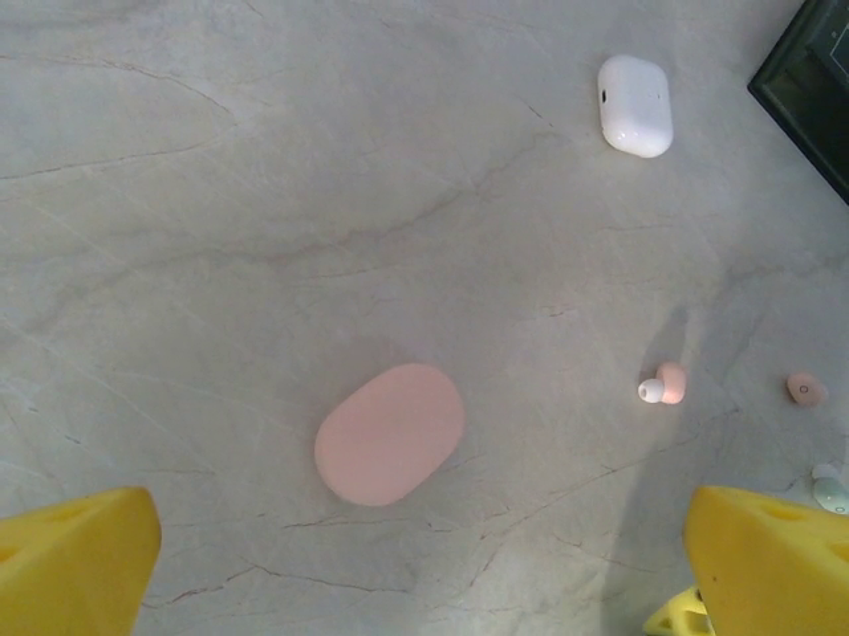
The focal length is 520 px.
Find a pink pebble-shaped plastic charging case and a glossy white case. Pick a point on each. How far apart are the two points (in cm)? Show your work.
Pink pebble-shaped plastic charging case: at (385, 440), depth ~ 18.8 cm
Glossy white case: at (632, 82), depth ~ 29.2 cm
Gap across the image ~ 22.2 cm
Depth gap = 29.2 - 18.8 = 10.4 cm
Straight-line distance = sqrt(gap across the image**2 + depth gap**2) = sqrt(22.2**2 + 10.4**2) = 24.5 cm
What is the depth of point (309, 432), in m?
0.203
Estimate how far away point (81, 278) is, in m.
0.186
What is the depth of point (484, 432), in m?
0.230
